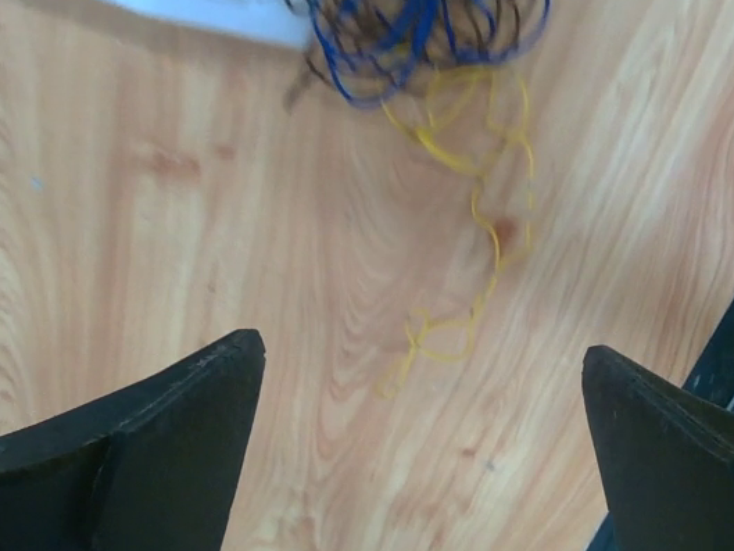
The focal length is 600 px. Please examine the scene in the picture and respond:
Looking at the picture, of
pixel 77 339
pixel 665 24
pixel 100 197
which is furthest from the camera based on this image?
pixel 77 339

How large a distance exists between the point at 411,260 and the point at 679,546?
0.730 feet

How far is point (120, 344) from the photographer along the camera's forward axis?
363mm

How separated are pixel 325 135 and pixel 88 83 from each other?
4.80 inches

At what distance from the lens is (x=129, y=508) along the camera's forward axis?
0.087 metres

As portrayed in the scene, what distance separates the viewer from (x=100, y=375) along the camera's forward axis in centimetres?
37.5

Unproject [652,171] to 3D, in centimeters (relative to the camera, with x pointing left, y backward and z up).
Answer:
(-12.9, -25.9, 4.7)

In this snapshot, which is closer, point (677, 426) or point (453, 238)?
point (677, 426)

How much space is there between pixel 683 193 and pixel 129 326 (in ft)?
0.993

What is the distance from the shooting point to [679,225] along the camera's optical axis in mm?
265

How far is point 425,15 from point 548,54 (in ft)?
0.183

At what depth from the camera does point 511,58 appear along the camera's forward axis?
25.7cm

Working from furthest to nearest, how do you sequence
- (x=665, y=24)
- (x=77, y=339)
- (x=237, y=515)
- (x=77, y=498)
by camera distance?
(x=237, y=515) → (x=77, y=339) → (x=665, y=24) → (x=77, y=498)

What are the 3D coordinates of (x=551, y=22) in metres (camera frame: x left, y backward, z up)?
(-0.079, -0.248, 0.108)

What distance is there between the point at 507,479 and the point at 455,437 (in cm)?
4.0

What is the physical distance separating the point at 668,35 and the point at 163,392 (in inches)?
9.48

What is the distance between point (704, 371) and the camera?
0.303 m

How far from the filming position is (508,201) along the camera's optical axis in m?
0.280

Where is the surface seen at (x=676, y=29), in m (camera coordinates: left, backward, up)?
(-0.129, -0.237, 0.103)

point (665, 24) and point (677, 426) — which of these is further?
point (665, 24)

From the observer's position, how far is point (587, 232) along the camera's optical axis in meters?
0.276

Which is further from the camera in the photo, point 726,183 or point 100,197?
point 100,197

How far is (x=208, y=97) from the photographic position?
29.5 cm
